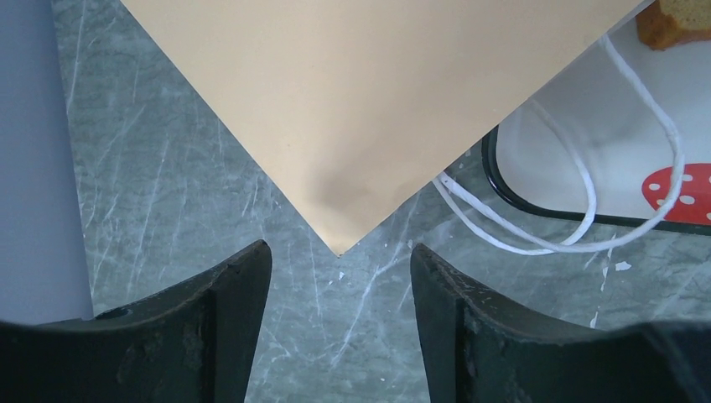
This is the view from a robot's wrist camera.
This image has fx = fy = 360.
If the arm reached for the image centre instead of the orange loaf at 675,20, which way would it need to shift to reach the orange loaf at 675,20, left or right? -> right
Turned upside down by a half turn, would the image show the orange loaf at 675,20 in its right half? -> no
